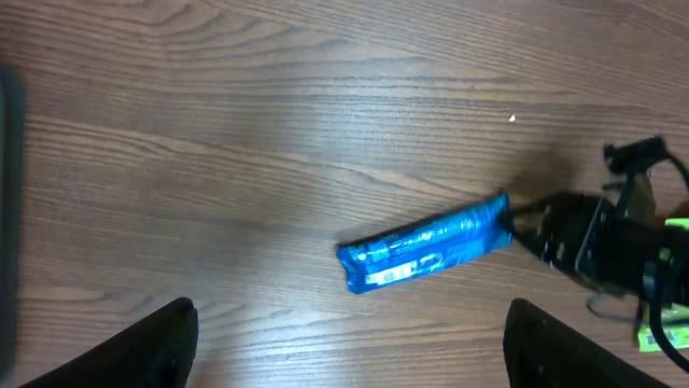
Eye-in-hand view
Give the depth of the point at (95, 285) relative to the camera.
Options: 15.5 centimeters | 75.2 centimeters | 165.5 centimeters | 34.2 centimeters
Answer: 34.2 centimeters
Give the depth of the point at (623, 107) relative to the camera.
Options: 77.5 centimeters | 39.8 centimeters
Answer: 39.8 centimeters
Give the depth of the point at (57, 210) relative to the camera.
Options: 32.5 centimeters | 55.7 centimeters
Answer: 32.5 centimeters
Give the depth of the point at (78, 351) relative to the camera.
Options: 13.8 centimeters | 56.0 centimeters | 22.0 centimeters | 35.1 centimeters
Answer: 35.1 centimeters
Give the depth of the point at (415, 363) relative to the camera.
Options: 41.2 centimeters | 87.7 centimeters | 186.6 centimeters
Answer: 41.2 centimeters
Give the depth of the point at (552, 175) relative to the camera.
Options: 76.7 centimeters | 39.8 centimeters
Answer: 39.8 centimeters
